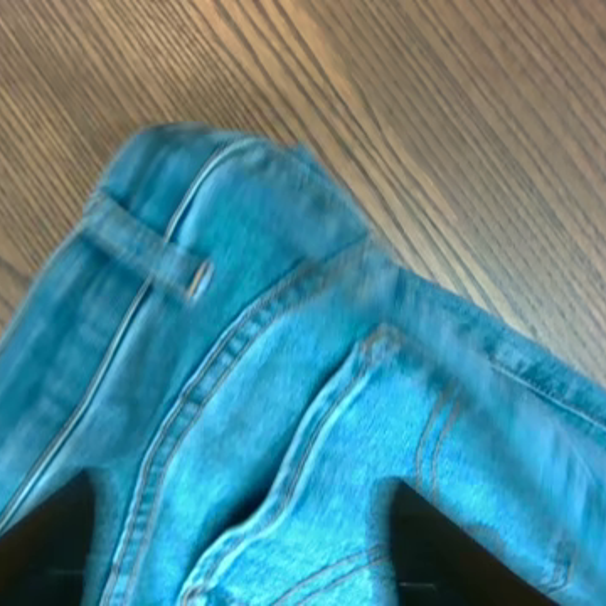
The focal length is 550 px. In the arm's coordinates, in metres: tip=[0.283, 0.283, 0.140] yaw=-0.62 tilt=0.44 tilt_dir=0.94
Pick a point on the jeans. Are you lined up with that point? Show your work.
Jeans: at (234, 367)
Spot straight below the gripper: (241, 385)
Gap right in the picture ≈ -0.002 m
Gap up in the picture ≈ 0.007 m
Picture right, in the arm's axes = (cos(yaw), sin(yaw)) = (cos(-0.62), sin(-0.62)) = (0.814, -0.581)
Picture up, in the arm's axes = (-sin(yaw), cos(yaw)) = (0.581, 0.814)
Move = gap right × picture right + gap up × picture up = -0.002 × (0.814, -0.581) + 0.007 × (0.581, 0.814) = (0.002, 0.007) m
Target = tip + move = (0.283, 0.283) + (0.002, 0.007) = (0.285, 0.290) m
Distance to move = √(0.002² + 0.007²) = 0.007 m
Lined up (within 0.02 m)? 0.007 < 0.02, so yes
